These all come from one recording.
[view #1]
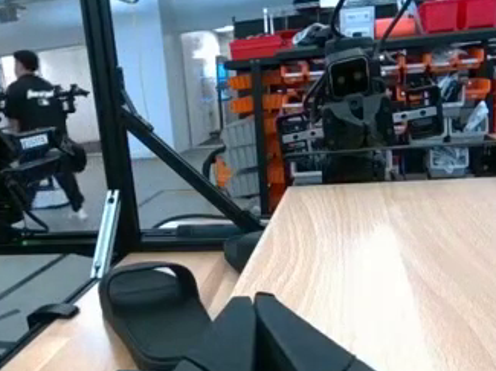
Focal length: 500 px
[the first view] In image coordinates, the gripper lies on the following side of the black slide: right.
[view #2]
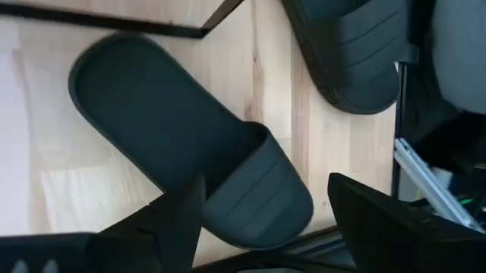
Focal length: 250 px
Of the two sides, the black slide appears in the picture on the left.
